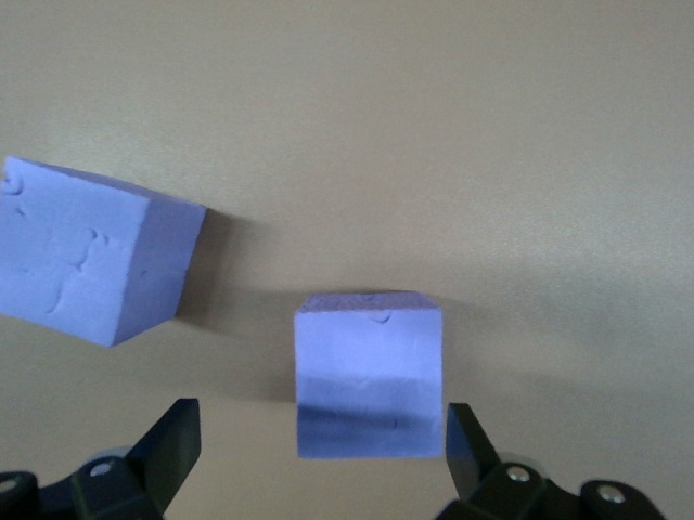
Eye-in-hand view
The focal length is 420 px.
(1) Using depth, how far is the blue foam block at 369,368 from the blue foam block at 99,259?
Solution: 11.3cm
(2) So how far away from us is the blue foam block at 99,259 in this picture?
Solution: 16.1cm
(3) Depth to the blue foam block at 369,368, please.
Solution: 16.2cm
